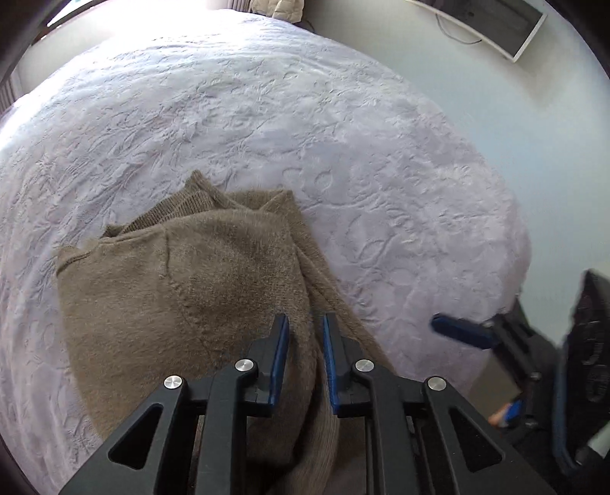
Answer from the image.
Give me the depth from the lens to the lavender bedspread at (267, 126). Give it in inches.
11.0 in
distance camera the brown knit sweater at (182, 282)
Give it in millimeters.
129 mm
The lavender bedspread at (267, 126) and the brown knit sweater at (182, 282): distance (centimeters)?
24.8 cm
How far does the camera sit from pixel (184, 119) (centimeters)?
26.0 cm
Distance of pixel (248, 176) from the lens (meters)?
0.236 m
